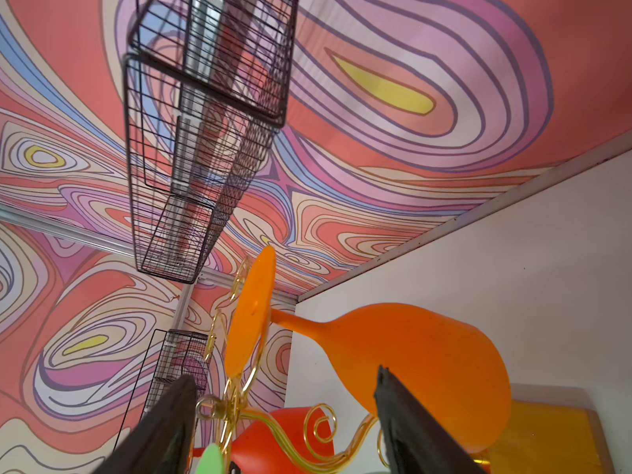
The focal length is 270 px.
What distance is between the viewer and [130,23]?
0.291 metres

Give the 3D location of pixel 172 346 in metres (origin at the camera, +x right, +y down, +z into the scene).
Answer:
(-0.420, 0.298, 0.725)

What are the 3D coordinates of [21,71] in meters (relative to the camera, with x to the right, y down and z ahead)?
(-0.440, -0.232, 0.343)

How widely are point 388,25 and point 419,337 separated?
0.282 m

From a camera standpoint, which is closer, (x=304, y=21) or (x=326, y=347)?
(x=326, y=347)

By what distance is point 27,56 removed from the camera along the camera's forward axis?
326 millimetres

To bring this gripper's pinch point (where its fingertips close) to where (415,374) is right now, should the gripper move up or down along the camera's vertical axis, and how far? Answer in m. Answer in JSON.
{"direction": "down", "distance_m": 0.028}

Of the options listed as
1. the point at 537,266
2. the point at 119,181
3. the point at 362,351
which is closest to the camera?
the point at 362,351

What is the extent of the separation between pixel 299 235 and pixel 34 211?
2.467 feet

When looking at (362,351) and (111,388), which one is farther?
(111,388)

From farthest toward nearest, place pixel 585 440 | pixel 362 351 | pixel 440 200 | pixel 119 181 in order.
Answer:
pixel 119 181 → pixel 440 200 → pixel 585 440 → pixel 362 351

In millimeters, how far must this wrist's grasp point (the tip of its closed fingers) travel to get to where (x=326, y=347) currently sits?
89

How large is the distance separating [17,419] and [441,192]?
1.018m

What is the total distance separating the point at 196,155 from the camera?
1.346 ft

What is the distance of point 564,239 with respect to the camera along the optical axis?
35.2 centimetres

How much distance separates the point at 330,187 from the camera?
1.623 feet

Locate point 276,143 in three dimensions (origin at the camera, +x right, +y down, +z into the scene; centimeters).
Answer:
(-6.7, -14.1, 42.4)

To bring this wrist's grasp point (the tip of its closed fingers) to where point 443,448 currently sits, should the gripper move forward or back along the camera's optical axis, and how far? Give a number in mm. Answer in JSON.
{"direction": "back", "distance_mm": 29}

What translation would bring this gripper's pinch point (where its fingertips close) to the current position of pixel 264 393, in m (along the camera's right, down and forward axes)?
(-0.159, 0.420, 0.748)

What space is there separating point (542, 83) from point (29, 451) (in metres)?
1.109

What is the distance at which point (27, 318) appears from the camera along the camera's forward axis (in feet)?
1.968

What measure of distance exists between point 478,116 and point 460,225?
191 mm

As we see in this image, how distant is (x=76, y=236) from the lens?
70.1cm

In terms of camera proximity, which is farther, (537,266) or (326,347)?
(537,266)

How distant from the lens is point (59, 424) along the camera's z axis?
1.865 ft

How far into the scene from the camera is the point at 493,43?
29.2 centimetres

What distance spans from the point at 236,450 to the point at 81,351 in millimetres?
630
